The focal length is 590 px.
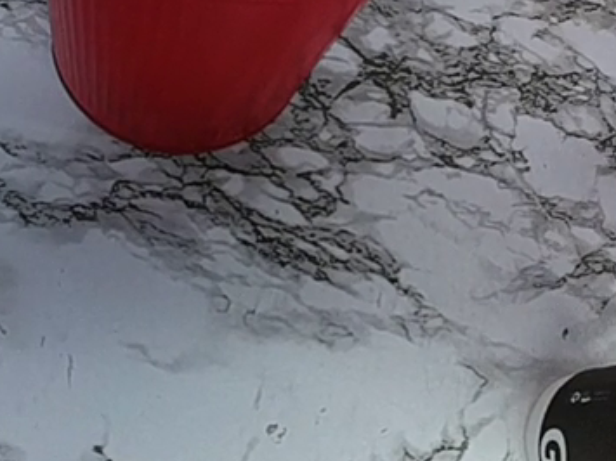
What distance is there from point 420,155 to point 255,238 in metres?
0.083

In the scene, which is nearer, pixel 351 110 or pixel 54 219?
pixel 54 219

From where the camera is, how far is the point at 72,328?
0.634ft

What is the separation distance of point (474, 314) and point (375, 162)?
0.256 feet

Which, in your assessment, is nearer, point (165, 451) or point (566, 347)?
point (165, 451)

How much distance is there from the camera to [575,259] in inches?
10.52

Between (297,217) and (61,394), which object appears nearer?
(61,394)

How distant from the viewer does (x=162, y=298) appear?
8.08 inches

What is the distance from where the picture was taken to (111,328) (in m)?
0.198

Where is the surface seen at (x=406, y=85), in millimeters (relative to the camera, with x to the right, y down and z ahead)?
(44, -65, 255)

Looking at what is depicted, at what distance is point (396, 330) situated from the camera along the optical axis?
231mm

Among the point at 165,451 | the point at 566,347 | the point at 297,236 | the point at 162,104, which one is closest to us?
the point at 162,104

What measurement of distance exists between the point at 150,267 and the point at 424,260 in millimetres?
111

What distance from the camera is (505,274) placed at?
0.252 metres

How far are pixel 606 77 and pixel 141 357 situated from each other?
0.944 ft

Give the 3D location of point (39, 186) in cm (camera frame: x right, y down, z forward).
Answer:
(-9.8, -1.5, 19.8)

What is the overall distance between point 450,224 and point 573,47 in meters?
0.143

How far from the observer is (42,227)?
196 millimetres

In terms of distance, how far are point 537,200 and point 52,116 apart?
0.712 ft

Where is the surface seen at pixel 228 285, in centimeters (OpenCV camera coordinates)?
(-2.9, 2.0, 21.4)

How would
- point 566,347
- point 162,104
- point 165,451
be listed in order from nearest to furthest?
point 162,104, point 165,451, point 566,347

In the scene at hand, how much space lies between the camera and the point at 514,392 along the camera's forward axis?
24.2 centimetres

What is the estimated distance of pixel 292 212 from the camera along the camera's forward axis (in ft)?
0.744
